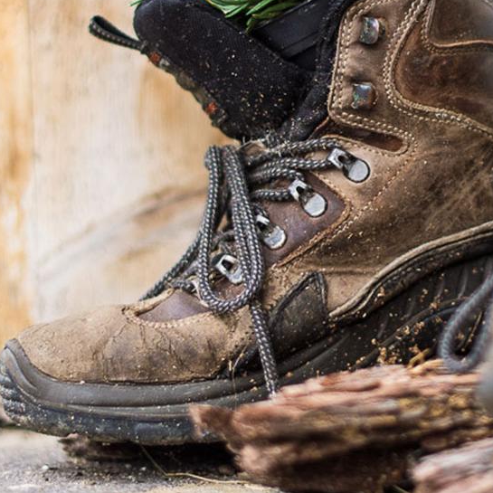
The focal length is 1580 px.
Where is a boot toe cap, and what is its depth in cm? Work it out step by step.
Position in the image: (124, 347)
Edges: (10, 345), (224, 347)
Size in the image = √((224 - 10)² + (347 - 345)²) = 214 px
True size ≈ 9.0 cm
Depth = focal length × true size / size in the image = 1580 × 9.0 / 214 = 66.4 cm
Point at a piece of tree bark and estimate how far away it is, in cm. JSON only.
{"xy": [352, 428], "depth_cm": 58.7}
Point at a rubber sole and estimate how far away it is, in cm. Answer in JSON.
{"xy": [296, 366], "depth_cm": 67.1}
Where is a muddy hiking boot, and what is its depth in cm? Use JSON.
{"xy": [314, 197], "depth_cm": 67.9}
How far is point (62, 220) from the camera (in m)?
0.786
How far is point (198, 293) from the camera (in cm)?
67.1
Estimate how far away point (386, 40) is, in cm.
68.2
